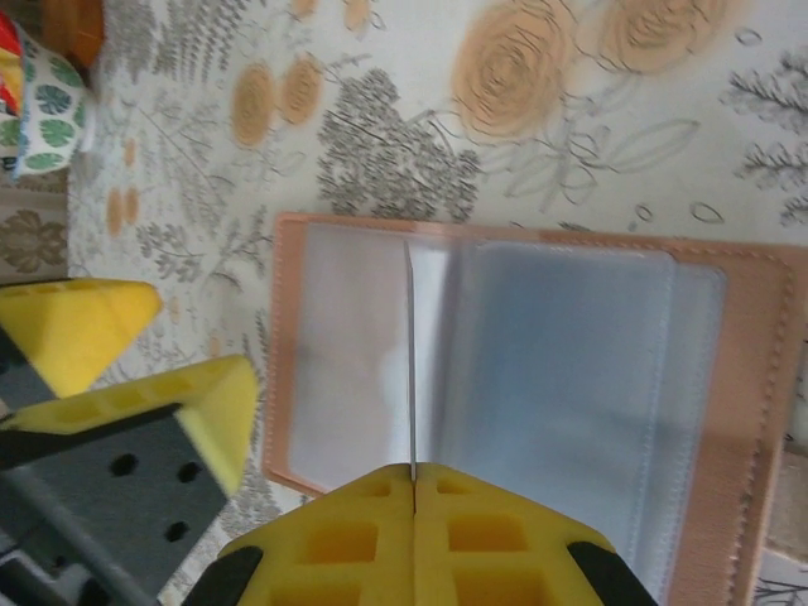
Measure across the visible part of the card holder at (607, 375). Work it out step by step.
Actual span ≈ 15.8 cm
Edge pixels: (269, 392), (783, 429)
Span in the image = √((783 − 269)² + (429 − 392)²) = 515 px
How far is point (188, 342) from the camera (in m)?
0.298
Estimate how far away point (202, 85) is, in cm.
27.6
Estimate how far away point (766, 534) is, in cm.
10.2
